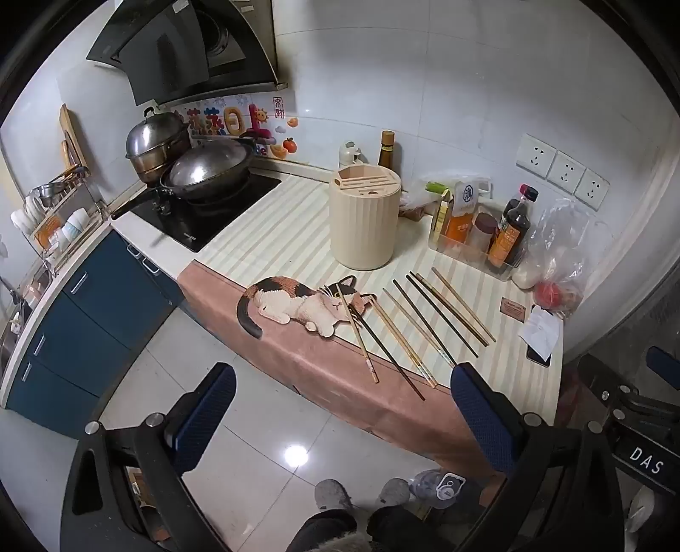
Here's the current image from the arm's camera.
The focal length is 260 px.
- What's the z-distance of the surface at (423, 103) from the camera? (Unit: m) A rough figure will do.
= 0.50
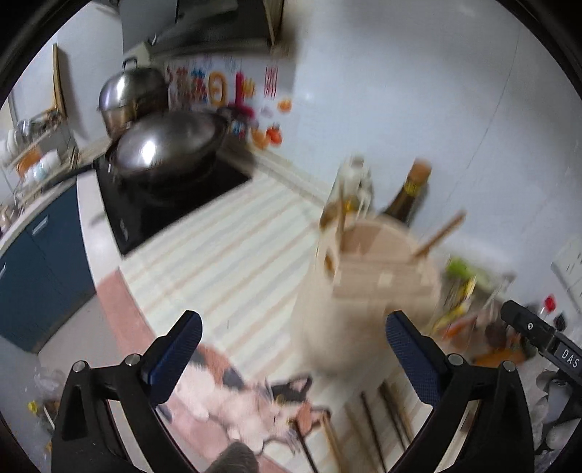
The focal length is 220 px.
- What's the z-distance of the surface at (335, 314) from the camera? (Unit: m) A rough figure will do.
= 0.19
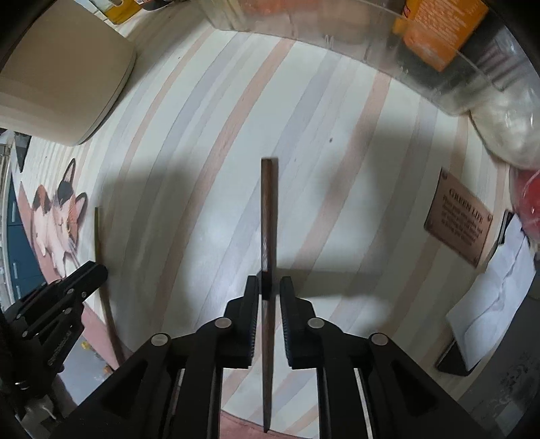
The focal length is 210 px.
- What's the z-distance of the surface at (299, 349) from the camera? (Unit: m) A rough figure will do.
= 0.07
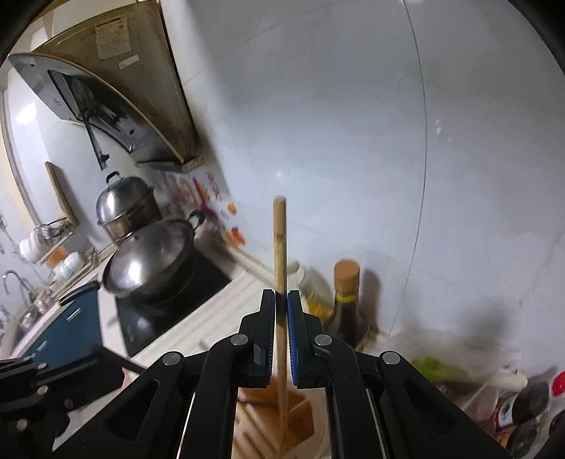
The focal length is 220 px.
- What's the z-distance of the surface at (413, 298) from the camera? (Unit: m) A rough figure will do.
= 0.25
